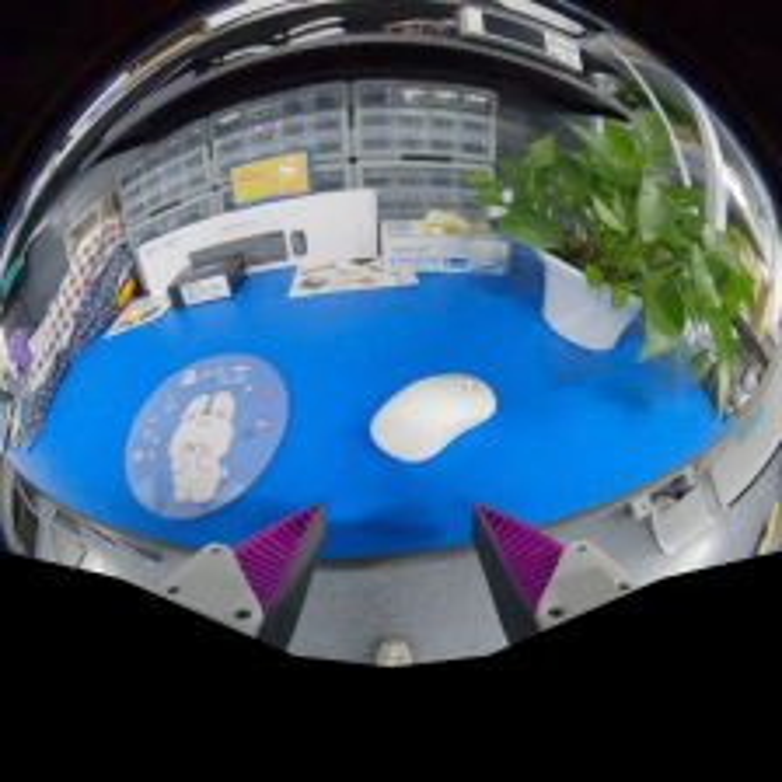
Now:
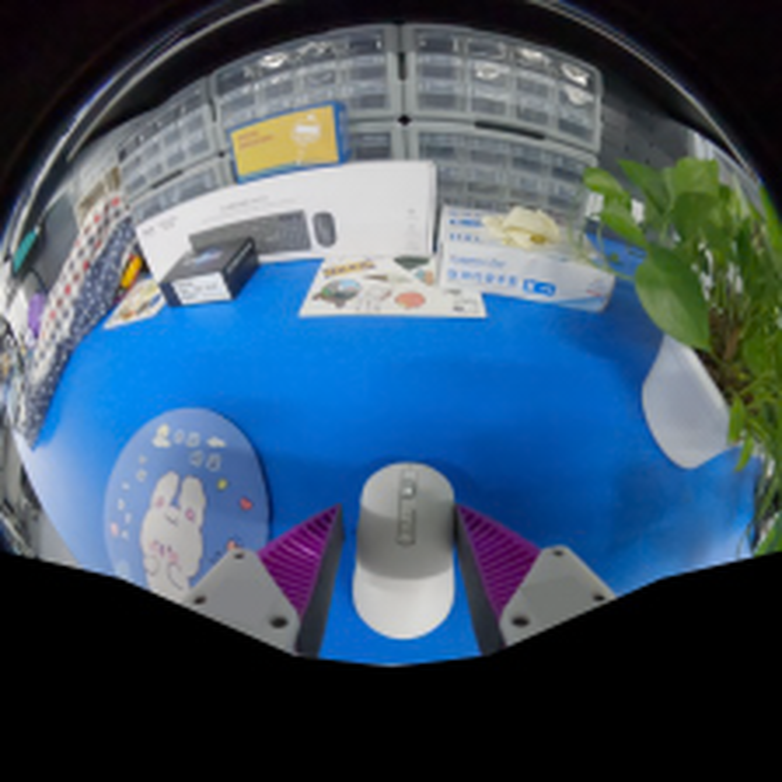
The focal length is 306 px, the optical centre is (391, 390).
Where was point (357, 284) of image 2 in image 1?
[327, 277]
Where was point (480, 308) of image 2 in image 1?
[414, 280]
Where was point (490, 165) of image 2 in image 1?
[413, 187]
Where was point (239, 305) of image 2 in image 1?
[237, 301]
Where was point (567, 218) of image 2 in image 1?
[473, 215]
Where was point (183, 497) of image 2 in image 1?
[214, 405]
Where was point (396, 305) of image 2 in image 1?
[357, 284]
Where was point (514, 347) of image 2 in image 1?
[441, 296]
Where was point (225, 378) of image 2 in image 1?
[239, 337]
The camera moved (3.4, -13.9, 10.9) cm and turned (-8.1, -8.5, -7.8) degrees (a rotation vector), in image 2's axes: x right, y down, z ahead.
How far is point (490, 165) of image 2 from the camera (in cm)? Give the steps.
Same point in image 1: (413, 187)
Lens distortion: too large to triangulate
Estimated depth ≈ 32.0 cm
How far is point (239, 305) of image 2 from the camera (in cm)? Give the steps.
Same point in image 1: (237, 301)
Lens distortion: too large to triangulate
Estimated depth ≈ 35.6 cm
